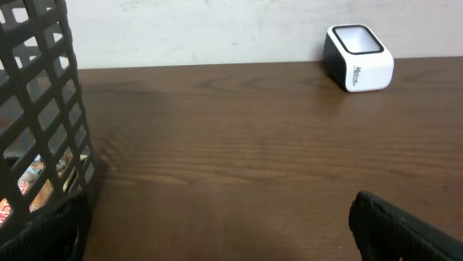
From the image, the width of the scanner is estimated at 12.3 cm.
